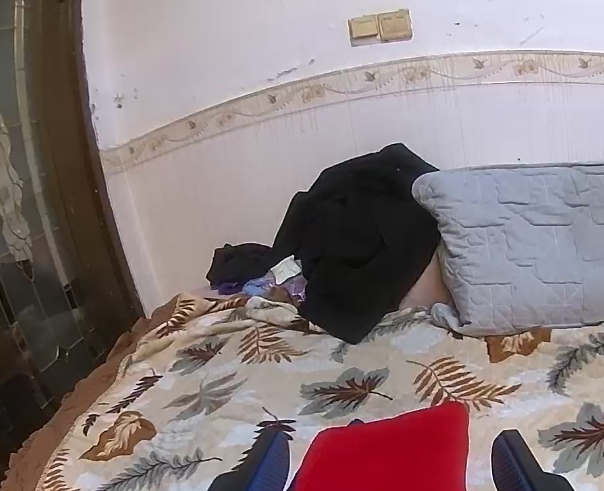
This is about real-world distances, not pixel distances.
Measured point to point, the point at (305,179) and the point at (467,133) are 48.7 cm apart.
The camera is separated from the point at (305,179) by 122.0 cm.
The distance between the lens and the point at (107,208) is 139.0 cm.
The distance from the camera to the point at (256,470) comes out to 9.4 cm.
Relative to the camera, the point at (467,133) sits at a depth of 101.8 cm.
